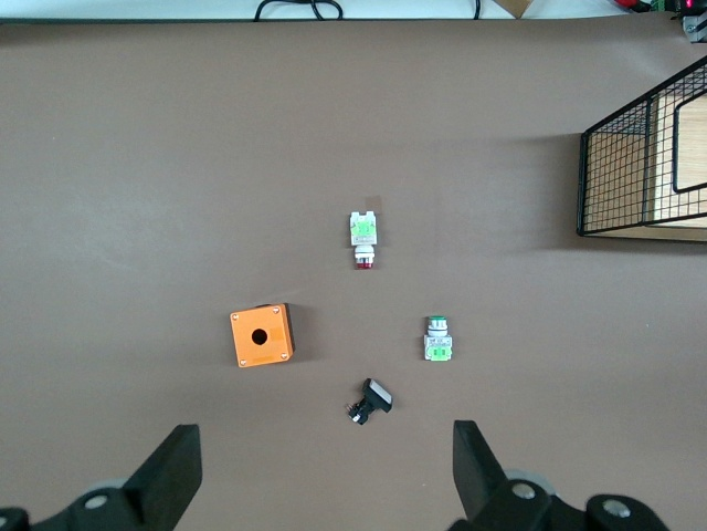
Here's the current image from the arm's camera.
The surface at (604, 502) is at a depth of 0.099 meters.
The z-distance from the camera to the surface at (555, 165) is 0.646 meters.
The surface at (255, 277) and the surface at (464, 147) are 0.372 meters apart.
